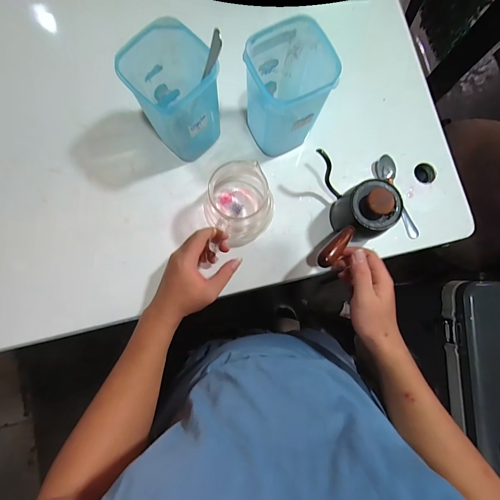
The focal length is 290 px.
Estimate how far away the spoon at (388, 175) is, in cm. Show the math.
Edge pixels: (381, 155), (411, 239)
Actual size across the view ≈ 14.1 cm
Size in the image = √((411 - 381)² + (239 - 155)²) = 89 px
Depth = focal length × actual size / size in the image = 290 × 14.1 / 89 = 45.9 cm
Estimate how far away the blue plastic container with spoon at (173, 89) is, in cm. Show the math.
Edge pixels: (140, 31), (215, 142)
Actual size across the view ≈ 18.3 cm
Size in the image = √((215 - 140)² + (142 - 31)²) = 134 px
Depth = focal length × actual size / size in the image = 290 × 18.3 / 134 = 39.6 cm
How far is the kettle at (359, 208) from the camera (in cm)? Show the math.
Edge pixels: (322, 150), (323, 267)
Actual size across the view ≈ 16.7 cm
Size in the image = √((323 - 322)² + (267 - 150)²) = 117 px
Depth = focal length × actual size / size in the image = 290 × 16.7 / 117 = 41.4 cm
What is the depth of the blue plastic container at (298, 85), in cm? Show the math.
Edge pixels: (292, 16), (292, 149)
Actual size across the view ≈ 18.5 cm
Size in the image = 149 - 16 = 133 px
Depth = focal length × actual size / size in the image = 290 × 18.5 / 133 = 40.3 cm
